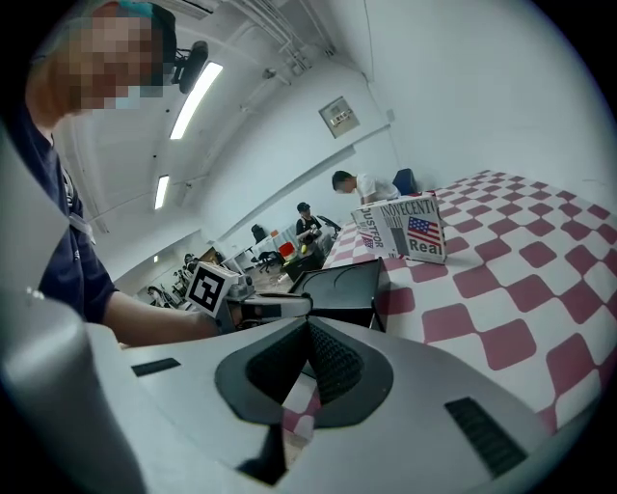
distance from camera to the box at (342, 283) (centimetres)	32.4
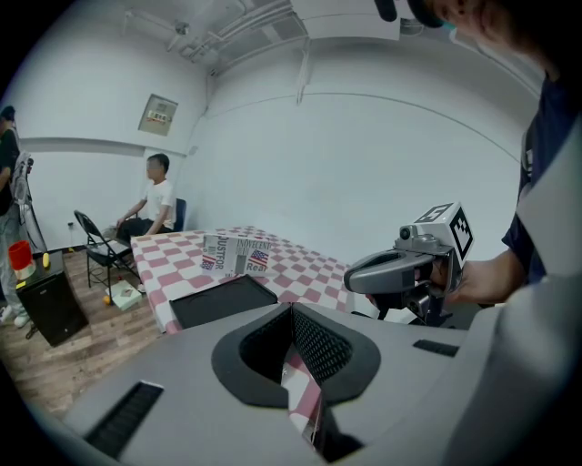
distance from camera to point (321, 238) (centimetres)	107.7
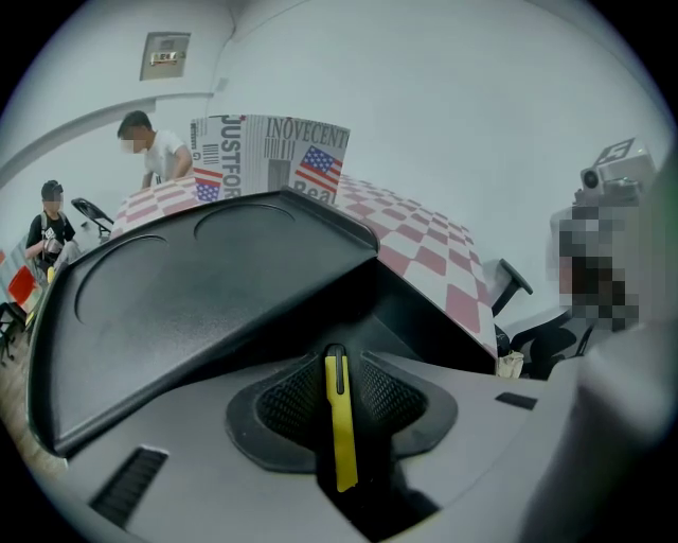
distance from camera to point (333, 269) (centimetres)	10.2
